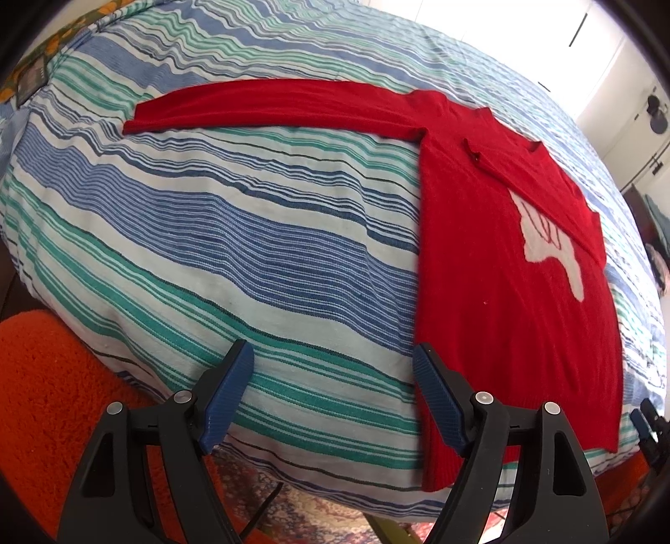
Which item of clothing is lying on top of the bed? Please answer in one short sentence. A red long-sleeved top is lying on the bed.
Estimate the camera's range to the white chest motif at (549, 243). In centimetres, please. 20.9
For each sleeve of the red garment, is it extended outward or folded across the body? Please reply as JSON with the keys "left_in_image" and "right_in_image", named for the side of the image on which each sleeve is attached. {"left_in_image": "extended outward", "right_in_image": "folded across the body"}
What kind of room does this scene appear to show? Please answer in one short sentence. The scene appears to show a bedroom.
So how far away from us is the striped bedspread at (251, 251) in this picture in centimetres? 14.2
